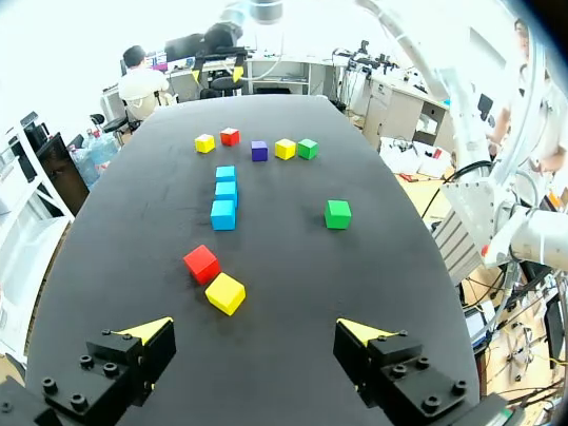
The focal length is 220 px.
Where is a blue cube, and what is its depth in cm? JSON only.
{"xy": [223, 212], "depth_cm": 30.1}
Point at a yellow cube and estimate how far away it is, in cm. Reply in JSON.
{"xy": [226, 293], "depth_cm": 22.9}
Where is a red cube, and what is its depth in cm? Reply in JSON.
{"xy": [202, 263], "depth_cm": 25.5}
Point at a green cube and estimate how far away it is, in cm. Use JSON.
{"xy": [338, 212], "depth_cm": 29.5}
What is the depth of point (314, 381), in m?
0.193
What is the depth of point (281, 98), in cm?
69.1
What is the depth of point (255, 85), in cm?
231.9
